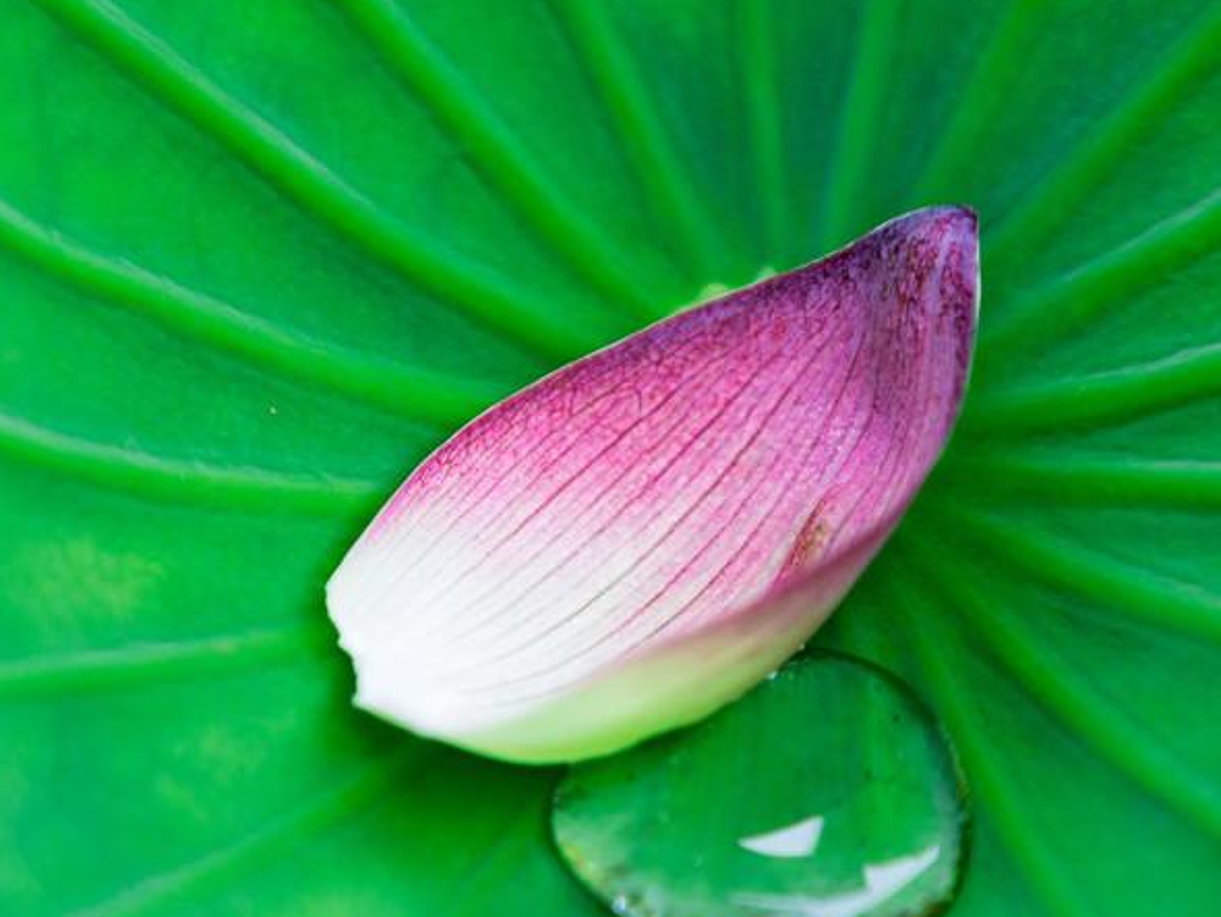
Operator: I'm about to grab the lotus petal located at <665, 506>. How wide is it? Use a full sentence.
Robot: The breadth of the lotus petal located at <665, 506> is about 0.037m.
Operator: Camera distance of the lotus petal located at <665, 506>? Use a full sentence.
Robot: The depth of the lotus petal located at <665, 506> is 0.308m.
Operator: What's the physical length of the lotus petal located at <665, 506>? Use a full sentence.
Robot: The real-world length of the lotus petal located at <665, 506> comes to approximately 0.075m.
